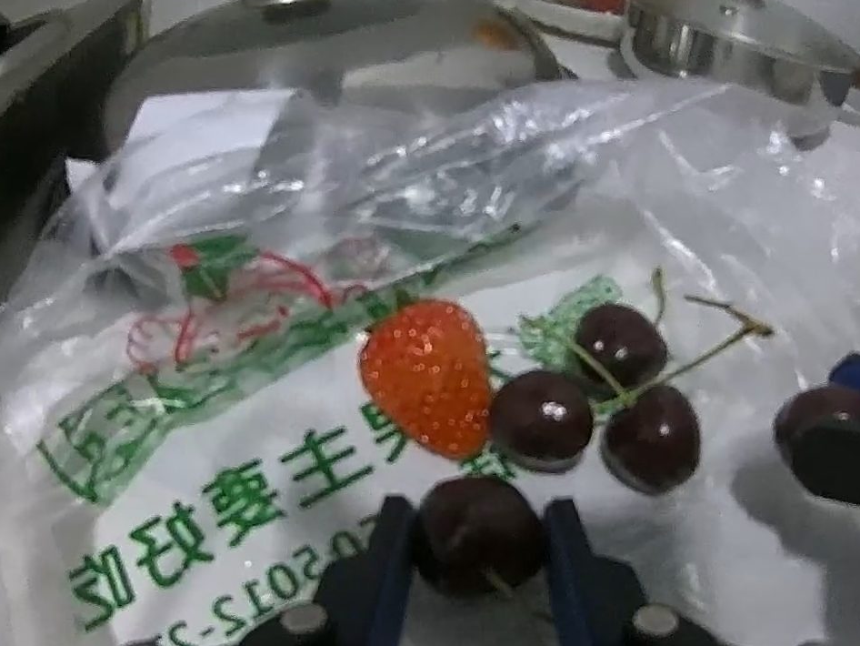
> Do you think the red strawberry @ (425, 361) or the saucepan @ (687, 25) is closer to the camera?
The red strawberry
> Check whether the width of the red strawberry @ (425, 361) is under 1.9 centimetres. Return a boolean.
False
